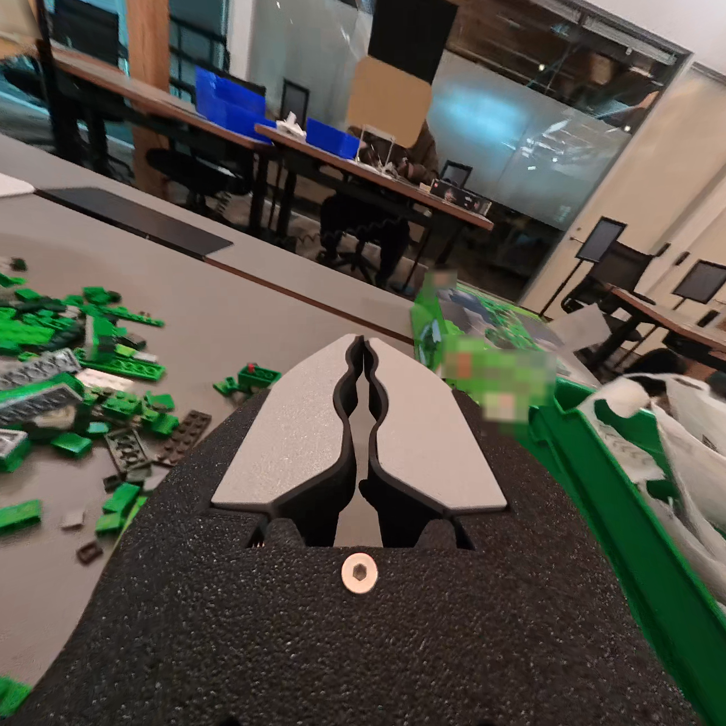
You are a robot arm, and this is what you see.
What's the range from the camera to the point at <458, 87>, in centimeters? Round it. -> 292
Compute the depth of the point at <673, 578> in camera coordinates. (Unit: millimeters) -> 112
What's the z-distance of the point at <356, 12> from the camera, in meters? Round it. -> 2.82
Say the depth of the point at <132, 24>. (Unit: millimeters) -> 1939
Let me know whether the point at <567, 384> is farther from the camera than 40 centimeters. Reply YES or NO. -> NO
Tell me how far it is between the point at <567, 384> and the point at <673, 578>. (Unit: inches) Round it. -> 5
